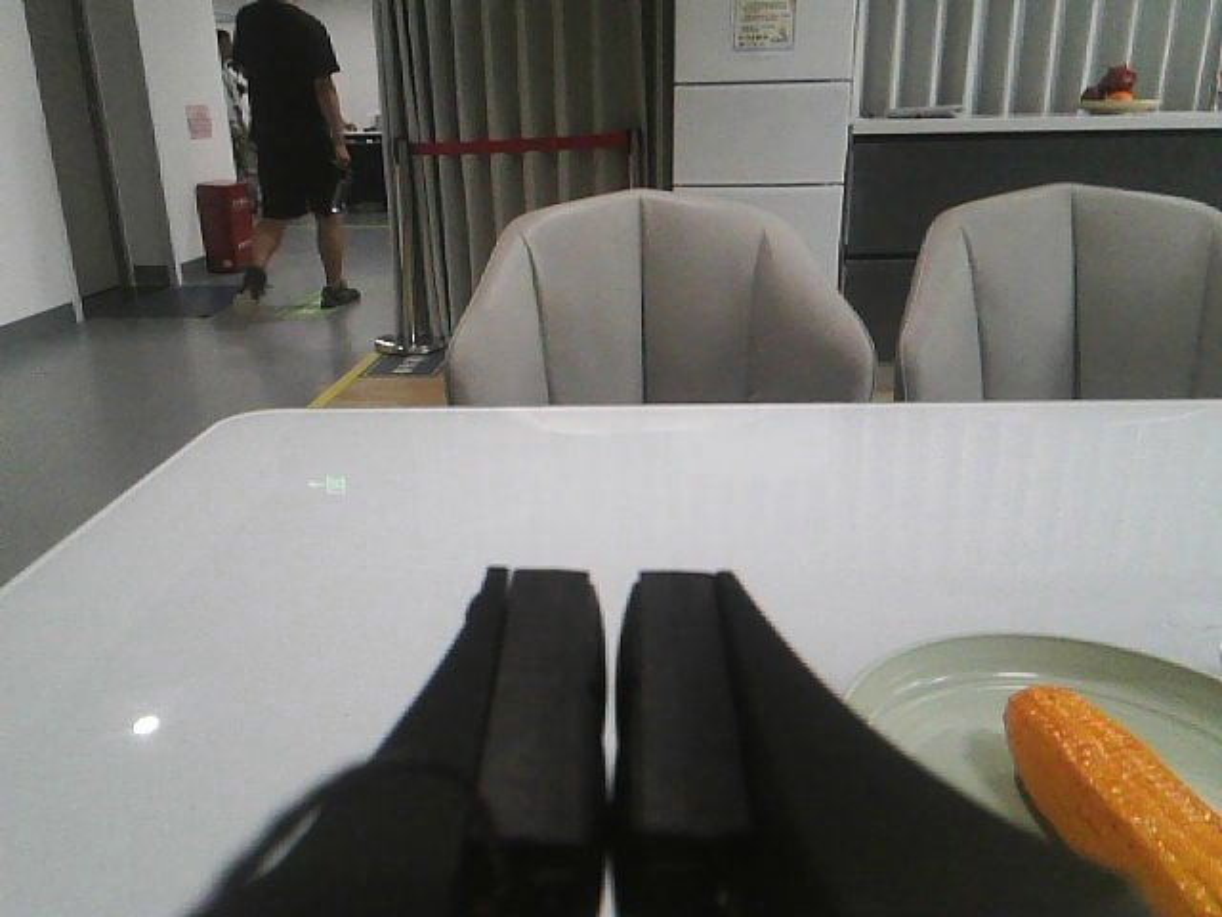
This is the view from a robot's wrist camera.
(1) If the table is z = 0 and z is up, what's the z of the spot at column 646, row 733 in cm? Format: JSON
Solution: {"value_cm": 21.6}
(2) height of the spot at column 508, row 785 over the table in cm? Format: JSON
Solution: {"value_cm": 21.8}
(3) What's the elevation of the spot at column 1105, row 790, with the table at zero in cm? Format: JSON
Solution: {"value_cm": 4.4}
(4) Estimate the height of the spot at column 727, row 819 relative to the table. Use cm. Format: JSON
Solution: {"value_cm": 21.5}
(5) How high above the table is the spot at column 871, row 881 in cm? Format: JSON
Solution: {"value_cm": 22.3}
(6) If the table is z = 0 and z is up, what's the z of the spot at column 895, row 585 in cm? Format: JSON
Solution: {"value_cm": 0.0}
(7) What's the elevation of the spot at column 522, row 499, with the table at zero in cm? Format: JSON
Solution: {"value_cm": 0.0}
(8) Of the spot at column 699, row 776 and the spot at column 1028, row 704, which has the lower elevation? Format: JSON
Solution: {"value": "spot at column 1028, row 704"}
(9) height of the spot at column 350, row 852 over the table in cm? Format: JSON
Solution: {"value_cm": 22.2}
